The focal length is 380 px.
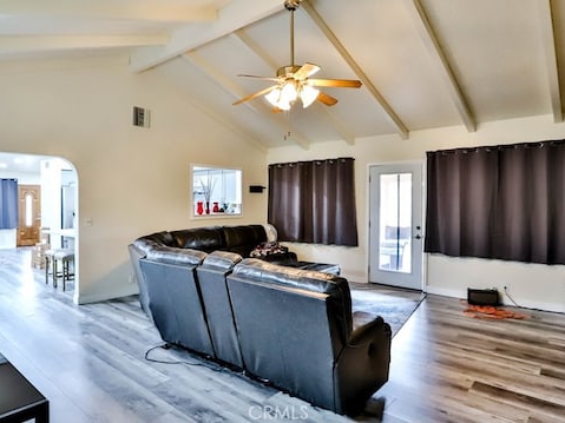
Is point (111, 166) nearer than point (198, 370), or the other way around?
point (198, 370)

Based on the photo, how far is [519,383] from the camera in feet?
10.6

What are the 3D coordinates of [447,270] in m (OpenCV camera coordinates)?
(2.55, 0.92, 6.09)

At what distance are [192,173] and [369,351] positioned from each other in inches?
185

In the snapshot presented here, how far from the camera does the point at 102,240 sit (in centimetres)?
529

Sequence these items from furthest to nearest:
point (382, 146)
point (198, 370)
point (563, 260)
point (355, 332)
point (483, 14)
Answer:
point (382, 146) > point (563, 260) > point (483, 14) > point (198, 370) > point (355, 332)

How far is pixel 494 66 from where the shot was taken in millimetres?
4531

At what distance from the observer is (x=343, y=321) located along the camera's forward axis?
95.2 inches

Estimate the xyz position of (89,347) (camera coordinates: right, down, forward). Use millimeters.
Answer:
(-1951, 1366, 3632)

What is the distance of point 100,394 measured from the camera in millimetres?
2779

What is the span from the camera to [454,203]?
5881mm

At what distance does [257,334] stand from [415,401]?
1280 millimetres

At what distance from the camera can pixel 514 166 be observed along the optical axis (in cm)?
543

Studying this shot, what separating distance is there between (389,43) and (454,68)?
0.90 meters

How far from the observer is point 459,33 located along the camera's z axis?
13.5 ft

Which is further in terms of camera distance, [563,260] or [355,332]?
[563,260]

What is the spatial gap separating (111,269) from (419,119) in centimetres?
519

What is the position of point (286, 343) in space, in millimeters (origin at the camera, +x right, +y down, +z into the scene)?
(18, 920, 2628)

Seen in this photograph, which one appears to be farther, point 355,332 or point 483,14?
point 483,14

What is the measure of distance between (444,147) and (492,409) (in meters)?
4.16

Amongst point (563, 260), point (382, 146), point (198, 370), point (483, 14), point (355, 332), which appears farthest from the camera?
point (382, 146)

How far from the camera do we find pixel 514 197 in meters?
5.44

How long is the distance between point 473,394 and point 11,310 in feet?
17.3
